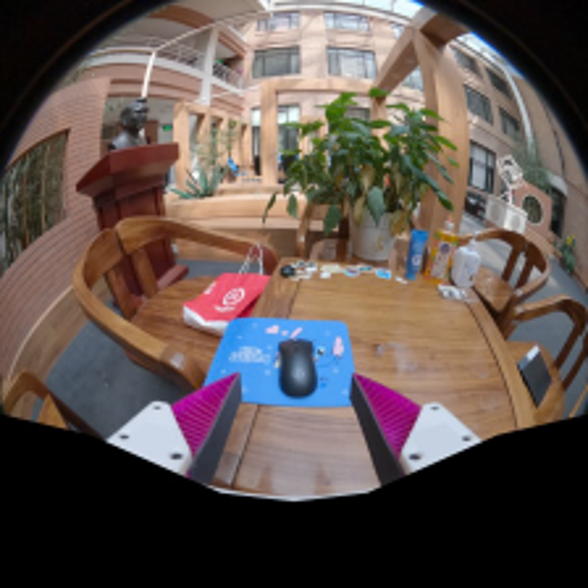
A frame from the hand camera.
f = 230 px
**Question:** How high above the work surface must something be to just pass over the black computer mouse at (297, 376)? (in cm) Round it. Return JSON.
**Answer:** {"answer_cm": 4}

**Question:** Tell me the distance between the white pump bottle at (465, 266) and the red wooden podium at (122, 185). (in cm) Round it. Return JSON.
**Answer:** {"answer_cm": 171}

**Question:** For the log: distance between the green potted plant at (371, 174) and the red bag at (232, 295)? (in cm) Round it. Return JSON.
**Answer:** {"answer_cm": 79}

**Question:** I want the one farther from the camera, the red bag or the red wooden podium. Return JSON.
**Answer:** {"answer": "red wooden podium"}

